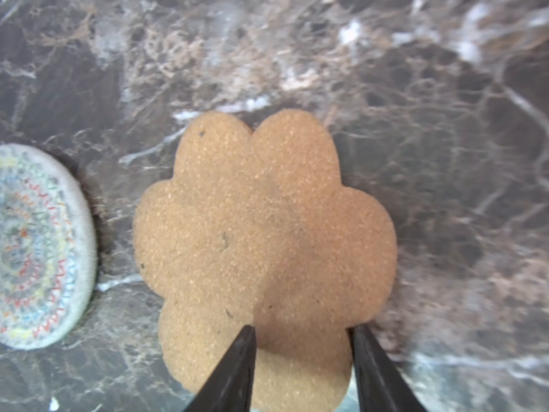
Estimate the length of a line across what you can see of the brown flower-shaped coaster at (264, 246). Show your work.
True size ≈ 11.7 cm
Edges: (136, 260), (395, 260)
Apparent size = 395 - 136 = 259 px
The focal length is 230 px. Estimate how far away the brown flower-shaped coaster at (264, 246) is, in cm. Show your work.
Distance from the camera = focal length · true size / apparent size = 230 · 11.7 / 259 = 10.4 cm
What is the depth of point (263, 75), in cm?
10.0
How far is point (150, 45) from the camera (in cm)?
11.0
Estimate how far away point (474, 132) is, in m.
0.085
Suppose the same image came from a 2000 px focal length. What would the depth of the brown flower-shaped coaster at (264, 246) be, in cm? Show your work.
Distance from the camera = focal length · true size / apparent size = 2000 · 11.7 / 259 = 90.3 cm
